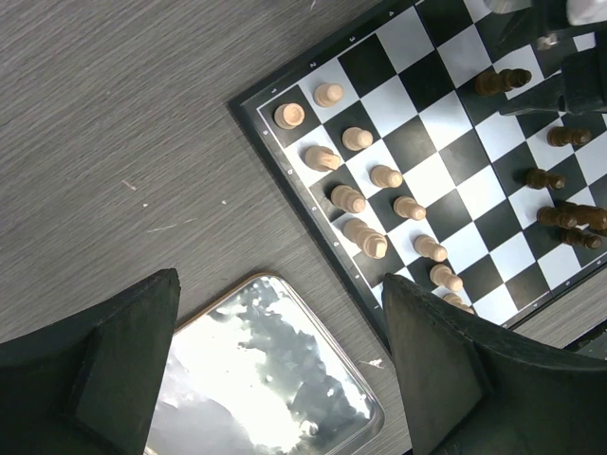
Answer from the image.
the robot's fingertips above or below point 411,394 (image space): Above.
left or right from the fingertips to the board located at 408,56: Right.
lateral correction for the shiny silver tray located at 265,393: Left.
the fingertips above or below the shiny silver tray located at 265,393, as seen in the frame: Above.
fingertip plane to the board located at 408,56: 19.0 cm.
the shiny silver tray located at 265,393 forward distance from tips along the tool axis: 3.1 cm.
